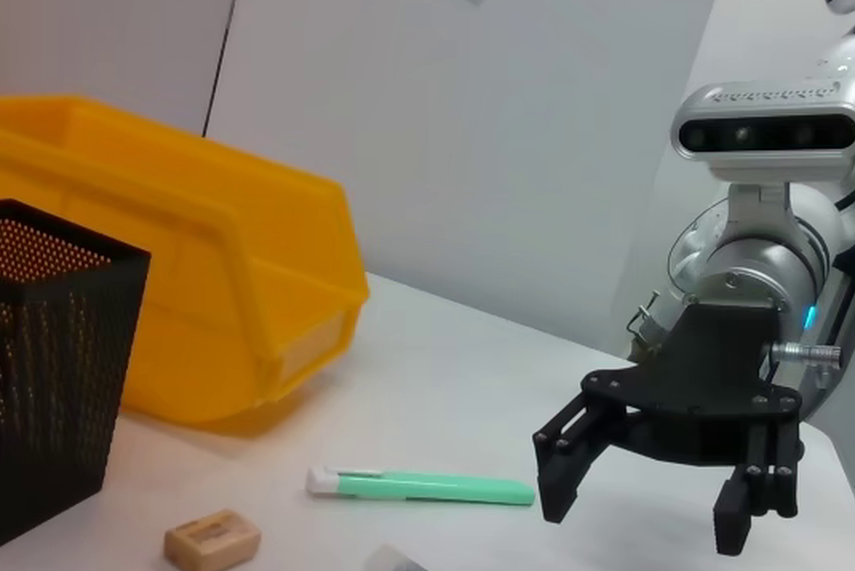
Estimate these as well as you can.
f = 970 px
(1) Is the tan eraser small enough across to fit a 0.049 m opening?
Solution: yep
